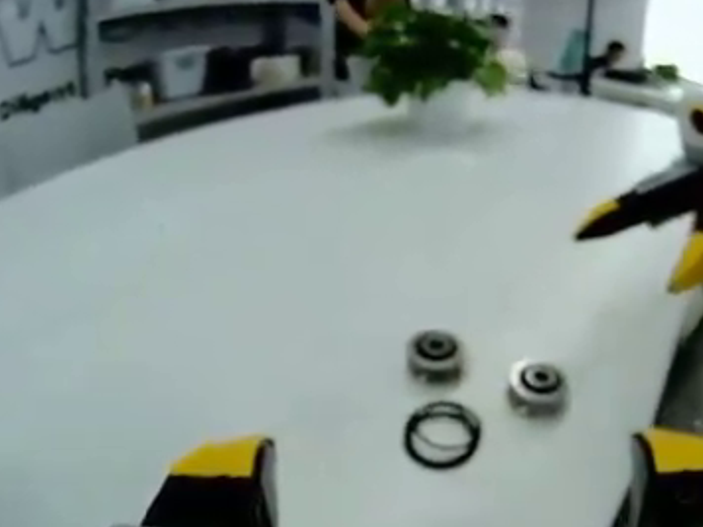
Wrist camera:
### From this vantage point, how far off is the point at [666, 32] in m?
3.178

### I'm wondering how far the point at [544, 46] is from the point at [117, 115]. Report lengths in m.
4.695

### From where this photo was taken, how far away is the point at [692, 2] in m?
2.827

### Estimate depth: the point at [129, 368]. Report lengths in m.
0.317

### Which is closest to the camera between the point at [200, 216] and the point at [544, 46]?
point at [200, 216]

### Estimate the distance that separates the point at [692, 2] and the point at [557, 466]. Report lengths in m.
5.360

